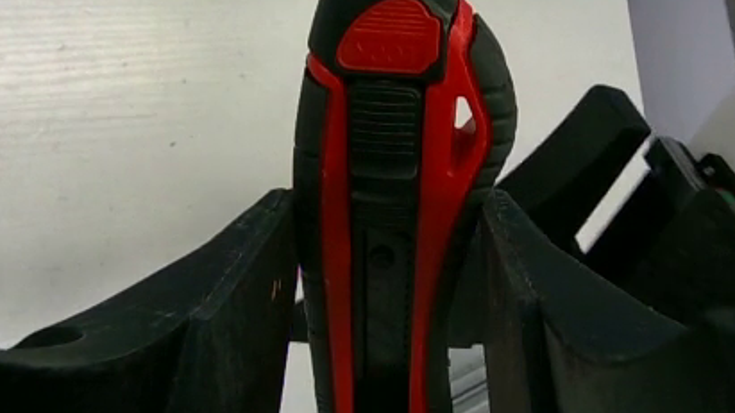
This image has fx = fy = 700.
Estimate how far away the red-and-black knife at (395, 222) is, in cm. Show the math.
Real span ≈ 3.5 cm
Endpoints: (295, 207), (469, 234)
Apparent span = √((469 - 295)² + (234 - 207)²) = 176 px
Distance = focal length · real span / apparent span = 700 · 3.5 / 176 = 13.9 cm
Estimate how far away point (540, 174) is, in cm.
21.1
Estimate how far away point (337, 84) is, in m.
0.13
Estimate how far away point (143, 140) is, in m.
0.35
